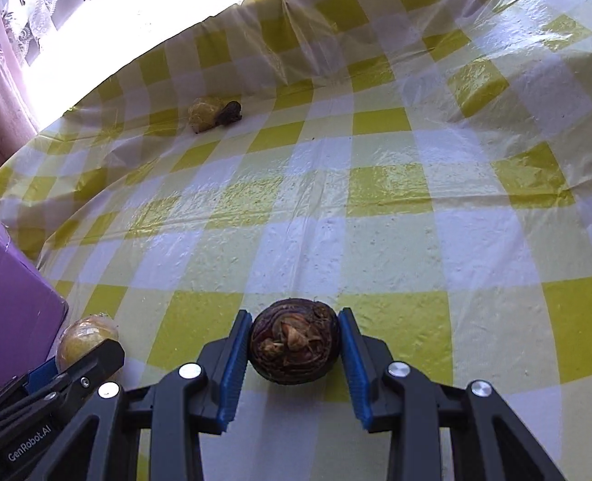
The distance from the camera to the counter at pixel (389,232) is 16.2 cm.
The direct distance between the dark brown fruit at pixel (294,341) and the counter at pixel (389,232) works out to 9.4 cm.
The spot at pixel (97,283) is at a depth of 22.4 cm.
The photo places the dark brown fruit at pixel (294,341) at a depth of 10.0 cm.
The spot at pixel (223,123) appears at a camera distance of 38.1 cm.
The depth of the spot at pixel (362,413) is 6.7 cm.
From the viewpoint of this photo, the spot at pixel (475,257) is 13.2 cm away.
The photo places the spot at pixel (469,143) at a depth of 19.6 cm.
